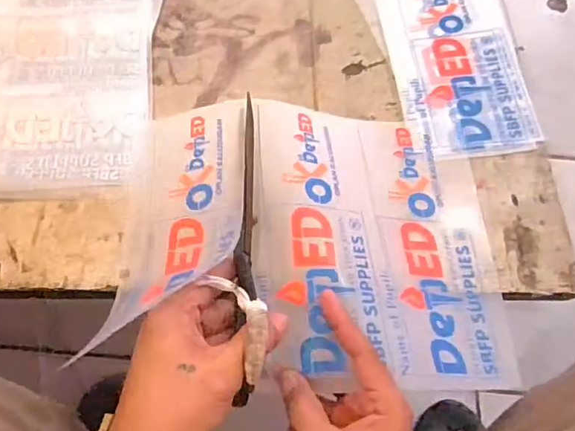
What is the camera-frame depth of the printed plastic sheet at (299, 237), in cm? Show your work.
Edge pixels: (87, 344), (518, 385)
True size across the line of sight ≈ 35.6 cm
Size in pixels = √((518 - 87)² + (385 - 344)²) = 433 px
Focal length ≈ 510 px
Depth = focal length × true size / size in pixels = 510 × 35.6 / 433 = 41.9 cm
